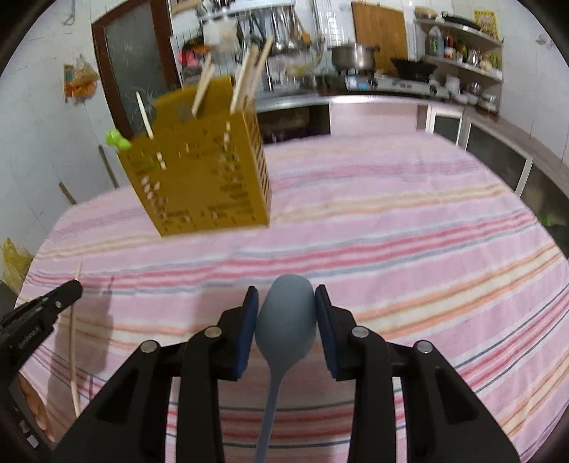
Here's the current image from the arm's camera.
the spot at pixel 377,119 range from camera: 94.9 cm
the spot at pixel 337,149 range from camera: 35.1 cm
the spot at pixel 327,251 range from camera: 20.3 cm
the spot at pixel 329,141 range from camera: 37.6 cm
the spot at pixel 318,401 range from camera: 11.2 cm
